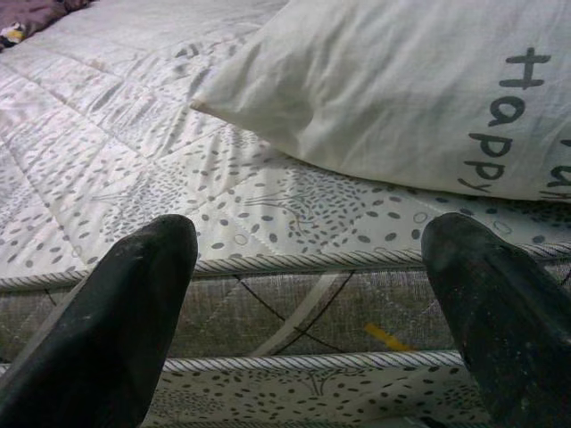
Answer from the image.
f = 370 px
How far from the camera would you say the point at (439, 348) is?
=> Its depth is about 23.6 cm.
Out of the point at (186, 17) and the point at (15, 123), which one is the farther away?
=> It's the point at (186, 17).
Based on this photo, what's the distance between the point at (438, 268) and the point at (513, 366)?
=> About 3.1 cm, straight-line.
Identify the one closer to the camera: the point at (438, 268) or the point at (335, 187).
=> The nearer one is the point at (438, 268).
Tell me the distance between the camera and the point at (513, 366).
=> That's 6.3 cm.
